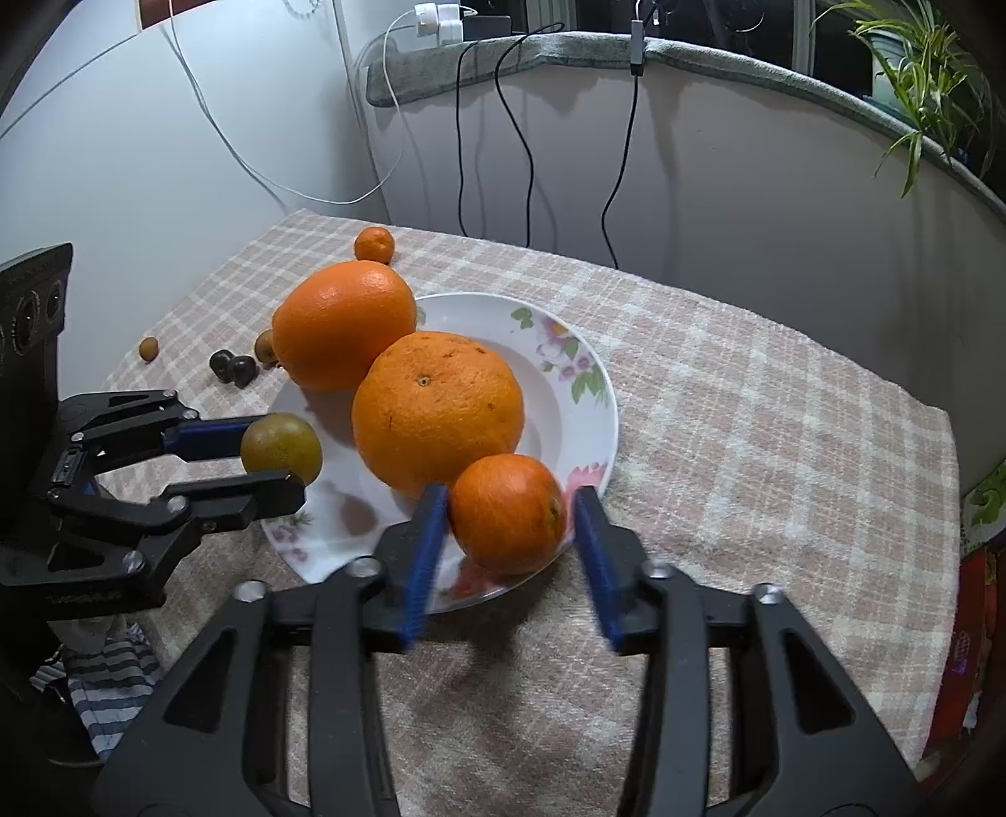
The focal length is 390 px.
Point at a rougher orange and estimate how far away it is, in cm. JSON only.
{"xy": [436, 417], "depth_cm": 13.5}
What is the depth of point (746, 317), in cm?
24.3
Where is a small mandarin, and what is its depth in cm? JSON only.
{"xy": [506, 513], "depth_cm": 10.9}
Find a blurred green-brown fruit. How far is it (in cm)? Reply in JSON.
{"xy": [281, 448], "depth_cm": 12.3}
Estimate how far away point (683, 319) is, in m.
0.245
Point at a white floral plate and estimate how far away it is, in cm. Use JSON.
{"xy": [591, 402], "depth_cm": 17.2}
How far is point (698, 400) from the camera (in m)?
0.202
